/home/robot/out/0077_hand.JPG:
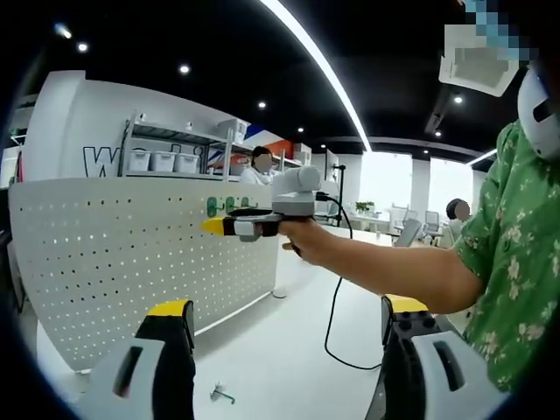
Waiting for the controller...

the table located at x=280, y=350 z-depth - 0.35 meters
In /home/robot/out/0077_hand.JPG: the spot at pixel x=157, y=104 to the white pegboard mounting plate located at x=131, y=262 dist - 2.92 meters
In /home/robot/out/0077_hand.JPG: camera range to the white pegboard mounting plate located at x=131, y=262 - 0.23 meters
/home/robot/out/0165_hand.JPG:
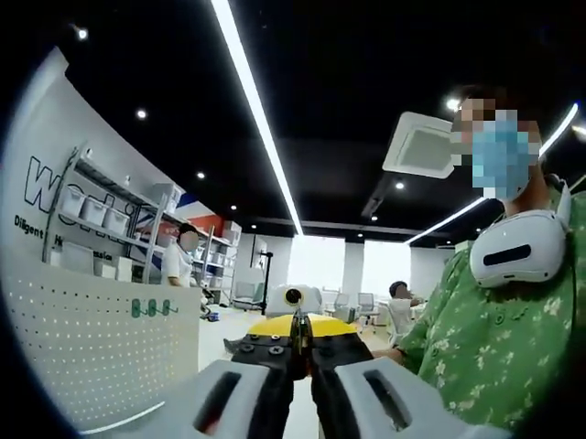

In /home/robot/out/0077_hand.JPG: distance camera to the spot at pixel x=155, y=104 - 1.88 meters
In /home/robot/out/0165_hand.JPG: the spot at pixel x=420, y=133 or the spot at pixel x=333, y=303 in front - the spot at pixel x=420, y=133
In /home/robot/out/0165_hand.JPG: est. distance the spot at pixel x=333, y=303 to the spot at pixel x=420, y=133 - 5.32 meters
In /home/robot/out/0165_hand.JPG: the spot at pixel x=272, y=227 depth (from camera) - 6.31 meters
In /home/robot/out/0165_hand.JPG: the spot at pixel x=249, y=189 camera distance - 3.93 meters
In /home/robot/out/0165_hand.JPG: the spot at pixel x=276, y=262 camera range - 6.25 meters
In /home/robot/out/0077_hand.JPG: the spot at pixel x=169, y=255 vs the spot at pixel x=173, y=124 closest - the spot at pixel x=169, y=255
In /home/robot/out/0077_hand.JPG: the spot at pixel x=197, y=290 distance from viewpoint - 0.36 meters
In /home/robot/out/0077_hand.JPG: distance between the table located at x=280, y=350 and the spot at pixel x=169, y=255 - 0.32 meters
